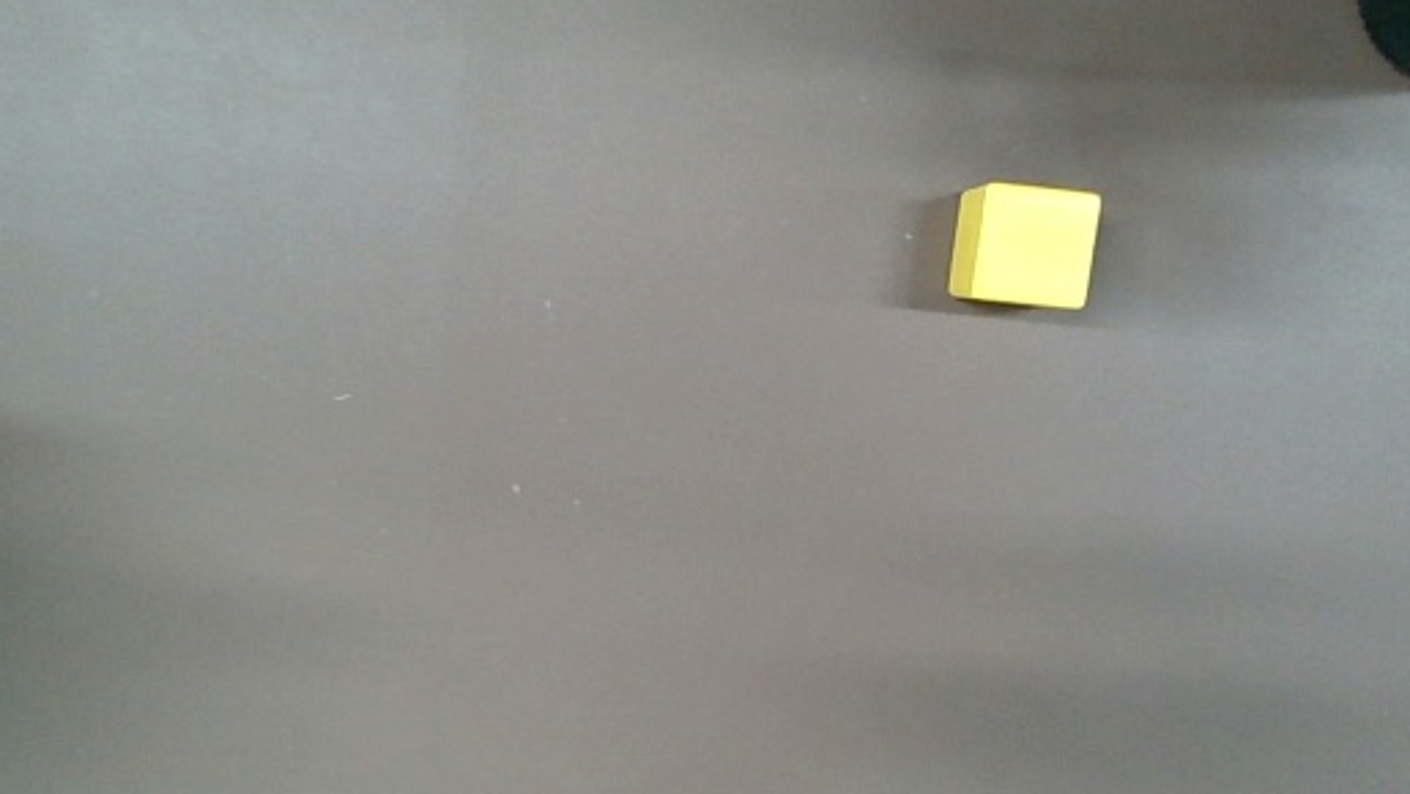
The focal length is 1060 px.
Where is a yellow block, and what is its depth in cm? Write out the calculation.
Pixel: (1025, 247)
Edges: (1017, 304), (1031, 184)
Span in pixels = sqrt((1031 - 1017)^2 + (304 - 184)^2) = 121 px
Actual span ≈ 5.0 cm
Distance from the camera = focal length * actual span / span in pixels = 1060 * 5.0 / 121 = 43.8 cm
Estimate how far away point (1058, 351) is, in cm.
50.9
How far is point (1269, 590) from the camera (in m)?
0.527
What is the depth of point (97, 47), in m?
0.493
